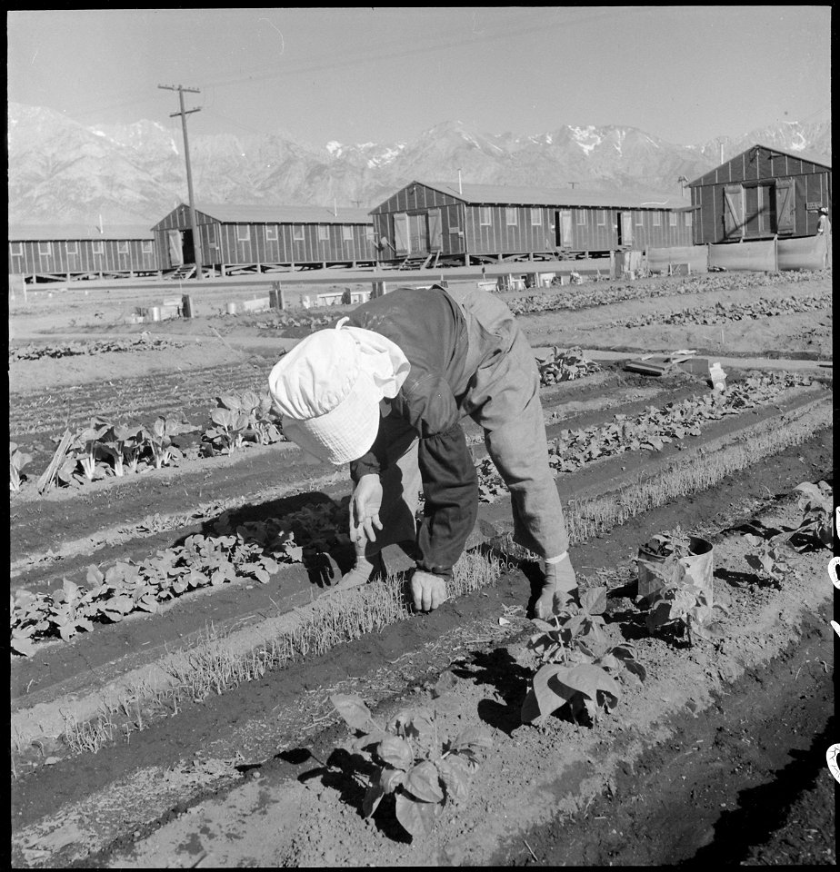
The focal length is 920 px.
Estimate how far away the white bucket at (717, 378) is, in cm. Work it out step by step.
Opposite edges: (715, 362), (720, 392)
Physical size ~ 32.6 cm
Size in pixels = sqrt((720 - 715)**2 + (392 - 362)**2) = 30 px
Distance from the camera = focal length * physical size / size in pixels = 920 * 32.6 / 30 = 999.7 cm
